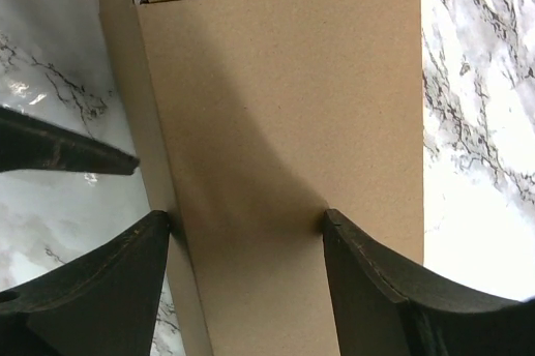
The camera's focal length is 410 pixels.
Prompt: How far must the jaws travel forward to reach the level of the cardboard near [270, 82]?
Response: 21 mm

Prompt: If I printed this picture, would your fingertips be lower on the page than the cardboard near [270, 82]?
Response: yes

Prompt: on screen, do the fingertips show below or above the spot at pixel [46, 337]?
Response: above

